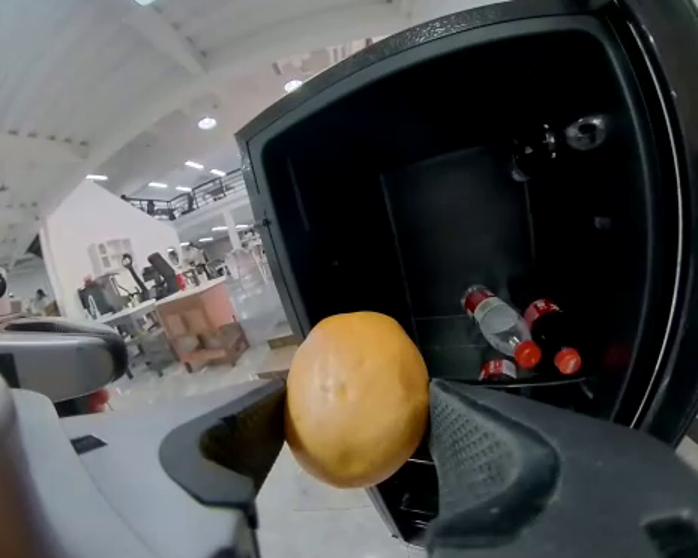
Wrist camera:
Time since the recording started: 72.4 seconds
So how far away from us is the orange at pixel [358, 399] in this picture, in centimeters?
Answer: 9.2 cm.
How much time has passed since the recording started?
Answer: 72.4 seconds
Please give distance of the orange at pixel [358, 399] from pixel [258, 132]. [centimeters]
Answer: 25.8 cm.
Which is closer: pixel [213, 218], pixel [355, 411]?
Answer: Pixel [355, 411].
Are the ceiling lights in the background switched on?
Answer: Yes, they are lit.
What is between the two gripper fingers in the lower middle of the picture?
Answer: A round orange-yellow fruit
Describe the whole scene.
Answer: A robot gripper holds a round orange-yellow fruit in front of an open black fridge-like cabinet with several bottles inside. Behind it on the left is a bright, large indoor space with a white ceiling, lights, tables and an upper level with a railing.
